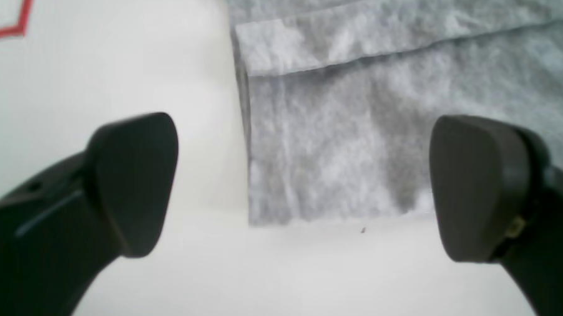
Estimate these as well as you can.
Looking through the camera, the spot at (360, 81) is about 0.180 m away.
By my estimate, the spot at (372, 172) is 0.165 m from the camera.
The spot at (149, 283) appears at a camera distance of 0.179 m.
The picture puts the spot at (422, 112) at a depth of 0.168 m.
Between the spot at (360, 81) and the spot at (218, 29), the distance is 0.093 m.
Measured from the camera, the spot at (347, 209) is 0.163 m away.
